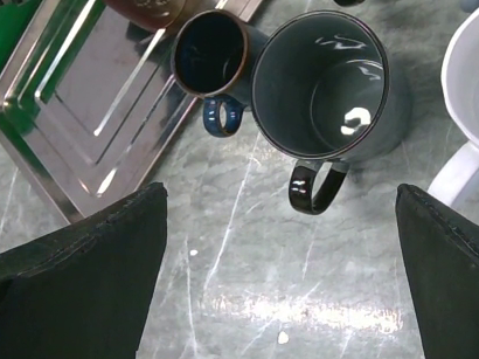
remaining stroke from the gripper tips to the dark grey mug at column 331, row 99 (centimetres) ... 17
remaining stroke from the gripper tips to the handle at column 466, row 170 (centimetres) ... 6
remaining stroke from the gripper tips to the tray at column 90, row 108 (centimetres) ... 25
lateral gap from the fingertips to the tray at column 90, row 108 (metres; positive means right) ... -0.21
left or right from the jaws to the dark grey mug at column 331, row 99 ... right
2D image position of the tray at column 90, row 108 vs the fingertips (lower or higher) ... higher
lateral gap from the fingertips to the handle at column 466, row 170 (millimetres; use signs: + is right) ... 94
